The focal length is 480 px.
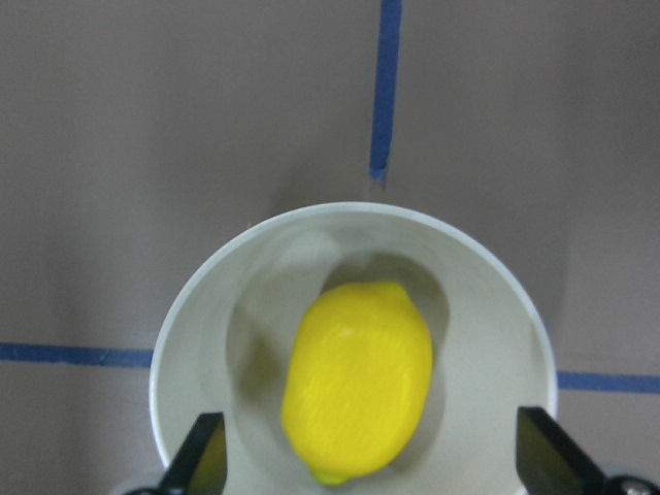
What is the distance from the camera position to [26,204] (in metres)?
0.238

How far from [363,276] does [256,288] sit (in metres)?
0.053

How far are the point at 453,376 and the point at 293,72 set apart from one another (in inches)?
6.56

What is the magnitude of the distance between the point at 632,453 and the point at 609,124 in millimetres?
171

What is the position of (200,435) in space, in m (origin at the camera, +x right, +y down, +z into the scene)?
(-0.035, 0.049, 0.123)

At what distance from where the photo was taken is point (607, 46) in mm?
222

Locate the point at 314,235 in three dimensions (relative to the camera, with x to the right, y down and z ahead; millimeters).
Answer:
(-10, -4, 225)

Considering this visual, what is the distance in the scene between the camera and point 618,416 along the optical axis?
0.247m

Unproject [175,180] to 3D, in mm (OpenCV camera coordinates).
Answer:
(-79, -31, 235)

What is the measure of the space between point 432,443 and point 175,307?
0.463 ft

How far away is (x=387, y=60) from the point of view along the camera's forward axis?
8.85 inches

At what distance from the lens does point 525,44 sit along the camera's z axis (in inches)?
8.76

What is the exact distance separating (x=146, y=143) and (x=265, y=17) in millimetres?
83

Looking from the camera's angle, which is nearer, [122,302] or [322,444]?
[322,444]

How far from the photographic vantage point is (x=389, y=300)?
189mm

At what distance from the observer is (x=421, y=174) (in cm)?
23.2

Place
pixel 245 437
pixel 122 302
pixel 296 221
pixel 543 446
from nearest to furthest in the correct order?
pixel 543 446, pixel 296 221, pixel 245 437, pixel 122 302

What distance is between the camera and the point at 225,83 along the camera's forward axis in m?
0.228

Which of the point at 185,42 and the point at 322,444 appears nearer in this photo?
the point at 322,444

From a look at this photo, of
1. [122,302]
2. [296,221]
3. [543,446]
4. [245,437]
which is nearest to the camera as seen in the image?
[543,446]

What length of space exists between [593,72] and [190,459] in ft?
0.762

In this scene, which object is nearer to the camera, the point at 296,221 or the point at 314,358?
the point at 296,221

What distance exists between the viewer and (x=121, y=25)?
8.85 inches
